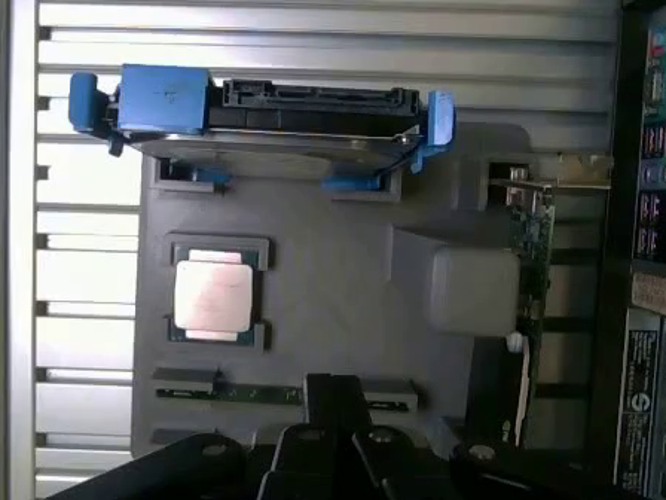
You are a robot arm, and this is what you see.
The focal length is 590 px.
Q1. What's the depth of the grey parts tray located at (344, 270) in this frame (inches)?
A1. 13.1 in

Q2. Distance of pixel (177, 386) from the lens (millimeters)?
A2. 310 mm

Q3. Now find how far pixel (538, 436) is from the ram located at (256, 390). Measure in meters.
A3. 0.167 m

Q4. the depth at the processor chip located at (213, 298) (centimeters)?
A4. 31.5 cm

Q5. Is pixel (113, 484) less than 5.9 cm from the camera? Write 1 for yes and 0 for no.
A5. 0

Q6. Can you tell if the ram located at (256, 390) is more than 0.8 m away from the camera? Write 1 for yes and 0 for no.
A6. 0

